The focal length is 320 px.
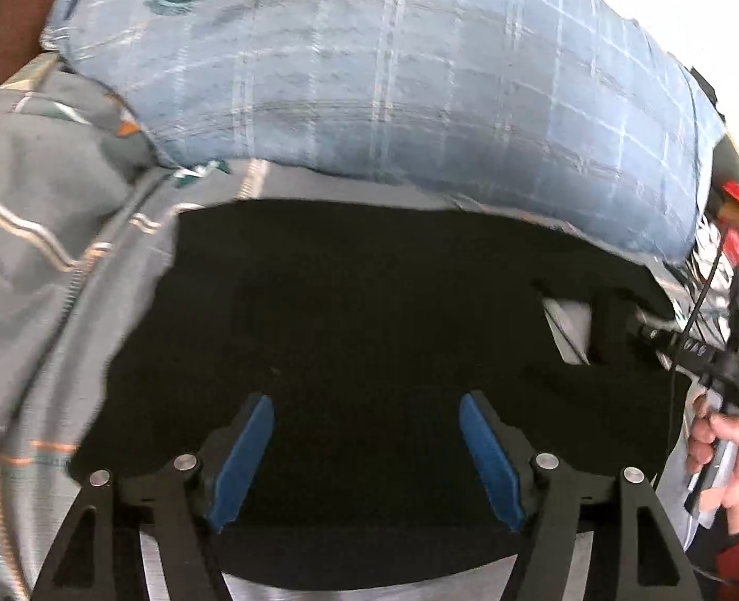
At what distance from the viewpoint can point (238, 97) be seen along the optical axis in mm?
287

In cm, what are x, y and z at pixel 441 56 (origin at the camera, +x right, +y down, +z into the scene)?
(8.4, -28.5, 29.4)

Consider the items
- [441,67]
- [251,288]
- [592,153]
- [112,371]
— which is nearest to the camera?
[112,371]

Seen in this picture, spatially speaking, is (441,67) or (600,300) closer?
(600,300)

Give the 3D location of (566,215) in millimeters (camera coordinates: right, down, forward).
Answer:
(311, -137, 436)

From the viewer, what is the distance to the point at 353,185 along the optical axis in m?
0.349

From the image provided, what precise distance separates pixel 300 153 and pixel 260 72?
0.361 feet

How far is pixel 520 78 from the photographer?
31.3cm

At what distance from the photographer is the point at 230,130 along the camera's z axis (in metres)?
0.306

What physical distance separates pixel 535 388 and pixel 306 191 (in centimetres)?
27.0

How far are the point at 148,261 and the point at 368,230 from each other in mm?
175

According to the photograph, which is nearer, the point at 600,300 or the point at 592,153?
the point at 600,300

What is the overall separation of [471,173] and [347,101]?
0.183m

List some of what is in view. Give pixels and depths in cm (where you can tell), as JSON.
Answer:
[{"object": "blue plaid pillow", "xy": [408, 98], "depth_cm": 31.8}, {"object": "grey patterned bedsheet", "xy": [24, 282]}]

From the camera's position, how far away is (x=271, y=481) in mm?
124

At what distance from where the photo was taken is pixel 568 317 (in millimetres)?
249

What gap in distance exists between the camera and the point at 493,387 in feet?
0.586

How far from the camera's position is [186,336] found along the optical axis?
0.162 meters
